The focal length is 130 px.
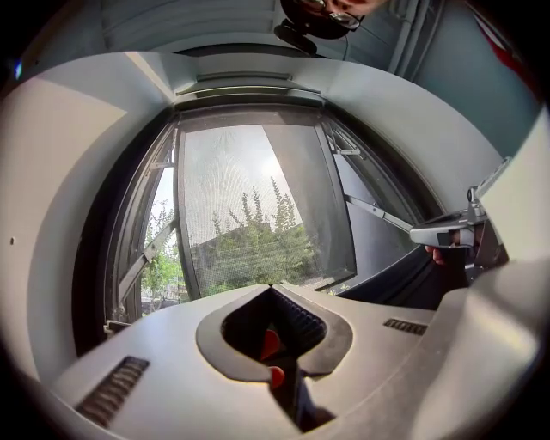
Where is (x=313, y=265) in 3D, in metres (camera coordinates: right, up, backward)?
(0.171, -0.191, -0.529)

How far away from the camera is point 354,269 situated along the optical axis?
503mm

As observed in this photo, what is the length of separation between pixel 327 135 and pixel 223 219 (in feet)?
2.00

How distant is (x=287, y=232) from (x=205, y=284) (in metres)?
0.38

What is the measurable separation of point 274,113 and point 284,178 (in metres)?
0.32

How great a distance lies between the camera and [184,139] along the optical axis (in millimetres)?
437

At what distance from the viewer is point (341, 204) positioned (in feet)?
1.75

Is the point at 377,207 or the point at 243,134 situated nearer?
the point at 377,207

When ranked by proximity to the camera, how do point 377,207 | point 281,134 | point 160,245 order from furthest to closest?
1. point 281,134
2. point 377,207
3. point 160,245

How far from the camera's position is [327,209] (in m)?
0.56

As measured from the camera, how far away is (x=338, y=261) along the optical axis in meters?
0.56

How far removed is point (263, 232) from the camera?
1.615 ft

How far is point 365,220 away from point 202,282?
68.2cm

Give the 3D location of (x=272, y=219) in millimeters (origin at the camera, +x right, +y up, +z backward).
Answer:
(-3, 5, -505)

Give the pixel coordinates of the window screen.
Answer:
(250,206)

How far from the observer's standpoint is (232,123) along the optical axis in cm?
48.3

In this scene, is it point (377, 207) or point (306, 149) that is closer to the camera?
point (377, 207)

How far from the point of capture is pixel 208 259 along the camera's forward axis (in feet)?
1.44
